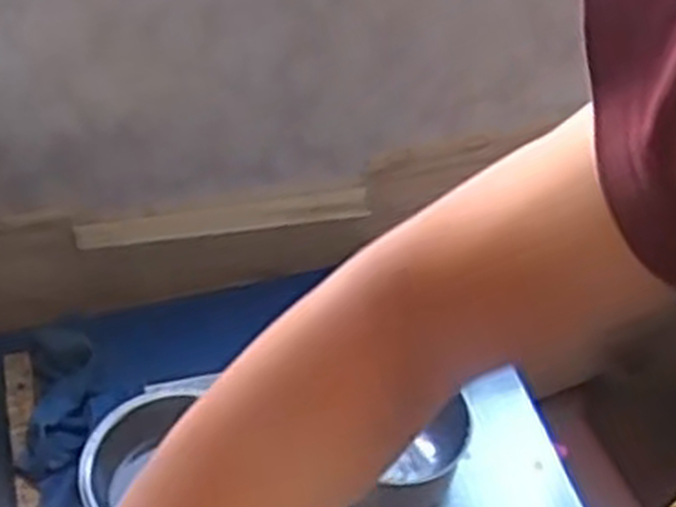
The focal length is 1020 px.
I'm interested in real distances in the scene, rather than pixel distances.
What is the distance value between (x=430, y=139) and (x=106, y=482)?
50.2cm

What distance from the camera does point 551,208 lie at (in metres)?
0.403

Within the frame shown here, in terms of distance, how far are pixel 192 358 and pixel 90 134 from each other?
0.272m

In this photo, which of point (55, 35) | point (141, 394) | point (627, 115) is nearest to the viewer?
point (627, 115)

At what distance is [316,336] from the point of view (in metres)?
0.442

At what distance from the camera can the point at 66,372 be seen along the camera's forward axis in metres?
1.090

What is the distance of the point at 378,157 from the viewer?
1145 millimetres

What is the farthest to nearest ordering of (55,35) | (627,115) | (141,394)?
1. (141,394)
2. (55,35)
3. (627,115)

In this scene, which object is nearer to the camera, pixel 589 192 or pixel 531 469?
pixel 589 192

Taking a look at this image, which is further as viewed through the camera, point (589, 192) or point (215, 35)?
point (215, 35)

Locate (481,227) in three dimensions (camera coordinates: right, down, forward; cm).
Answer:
(5.8, -1.1, 42.4)

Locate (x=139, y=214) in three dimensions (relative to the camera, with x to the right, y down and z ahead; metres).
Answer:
(-0.224, -0.044, 1.129)

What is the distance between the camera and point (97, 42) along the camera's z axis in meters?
0.953

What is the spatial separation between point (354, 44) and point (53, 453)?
0.517 metres

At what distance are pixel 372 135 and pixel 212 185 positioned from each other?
0.185 metres

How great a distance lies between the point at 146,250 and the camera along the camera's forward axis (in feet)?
3.811

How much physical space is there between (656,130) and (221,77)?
715mm

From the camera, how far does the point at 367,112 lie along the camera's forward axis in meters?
1.097

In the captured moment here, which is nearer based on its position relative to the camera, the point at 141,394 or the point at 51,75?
the point at 51,75

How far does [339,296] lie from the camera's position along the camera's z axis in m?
0.449

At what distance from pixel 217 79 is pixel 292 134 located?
0.118m

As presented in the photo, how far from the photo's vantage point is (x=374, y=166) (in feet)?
3.778

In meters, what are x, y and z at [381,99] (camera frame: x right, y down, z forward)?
(0.045, -0.164, 1.088)
